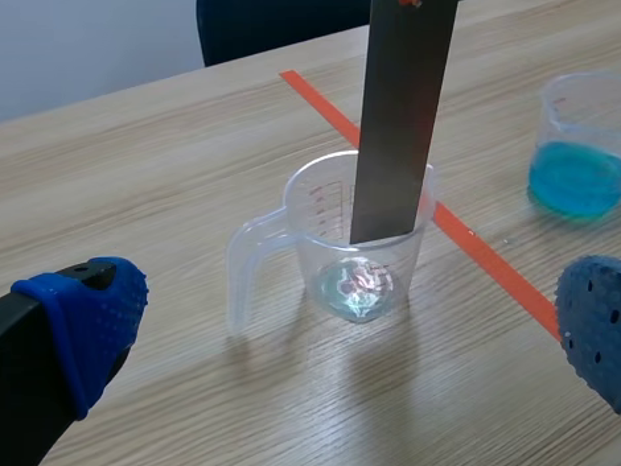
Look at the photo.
> Say whether the spot at column 138, row 296 is located less than 2.4in from the camera that shot this. Return a boolean.
False
> Say whether the spot at column 312, row 351 is located less than 17in from the camera that shot this. Return a boolean.
True
> Say whether the spot at column 238, row 97 is located less than 39in from the camera that shot this. Return a boolean.
True
